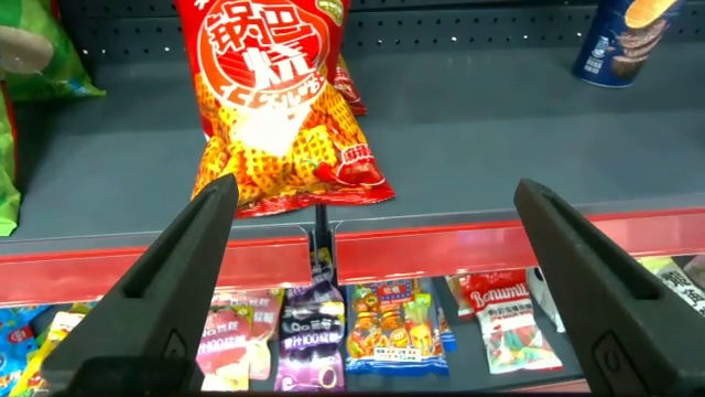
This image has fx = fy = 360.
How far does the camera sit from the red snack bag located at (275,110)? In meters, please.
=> 0.230 meters
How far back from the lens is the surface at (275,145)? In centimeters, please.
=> 22.9 centimeters
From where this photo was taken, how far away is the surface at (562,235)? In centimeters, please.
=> 10.0 centimeters
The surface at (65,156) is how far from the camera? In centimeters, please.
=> 31.8 centimeters
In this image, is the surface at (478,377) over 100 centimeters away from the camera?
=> no
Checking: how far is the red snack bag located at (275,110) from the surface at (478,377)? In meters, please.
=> 0.538 meters
